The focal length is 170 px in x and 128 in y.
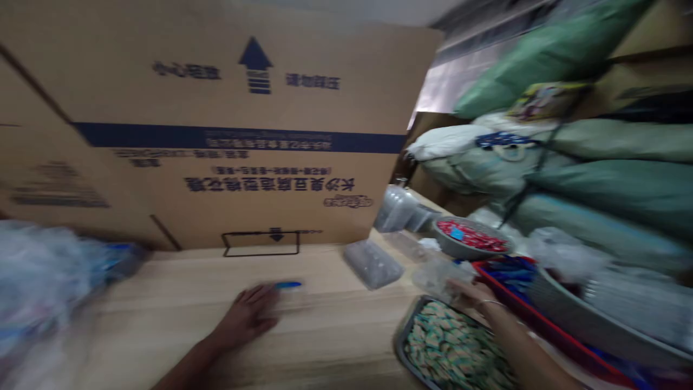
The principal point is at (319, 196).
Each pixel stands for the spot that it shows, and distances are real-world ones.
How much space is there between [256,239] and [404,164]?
1.38 meters

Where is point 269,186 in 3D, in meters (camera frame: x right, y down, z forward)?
(-0.129, -0.034, 0.441)

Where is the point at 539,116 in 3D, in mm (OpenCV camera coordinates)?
(1116, -531, 869)

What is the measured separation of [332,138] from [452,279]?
0.62 metres

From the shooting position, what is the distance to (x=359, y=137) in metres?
0.38

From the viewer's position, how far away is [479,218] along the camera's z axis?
96.9cm

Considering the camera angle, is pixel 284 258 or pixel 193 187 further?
pixel 284 258

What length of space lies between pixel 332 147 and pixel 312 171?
90mm

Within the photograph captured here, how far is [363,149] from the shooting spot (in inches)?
15.45

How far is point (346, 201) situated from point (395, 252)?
351 millimetres

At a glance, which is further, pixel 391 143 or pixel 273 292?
pixel 273 292

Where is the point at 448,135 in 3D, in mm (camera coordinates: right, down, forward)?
(822, -513, 1094)

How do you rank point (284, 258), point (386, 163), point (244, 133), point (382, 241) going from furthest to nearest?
point (382, 241) → point (284, 258) → point (386, 163) → point (244, 133)

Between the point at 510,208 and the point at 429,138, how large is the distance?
0.75m

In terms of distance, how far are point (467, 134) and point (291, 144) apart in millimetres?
1172

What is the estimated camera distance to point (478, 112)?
104.3 centimetres

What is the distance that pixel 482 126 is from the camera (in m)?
1.01

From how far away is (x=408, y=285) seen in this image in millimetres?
485

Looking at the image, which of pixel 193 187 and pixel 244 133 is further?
pixel 193 187

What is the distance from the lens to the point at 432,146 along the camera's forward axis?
1.15 meters

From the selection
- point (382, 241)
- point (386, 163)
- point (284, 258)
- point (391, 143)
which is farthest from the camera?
point (382, 241)

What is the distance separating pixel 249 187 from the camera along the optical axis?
43.8 centimetres

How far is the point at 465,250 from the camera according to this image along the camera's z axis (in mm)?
562
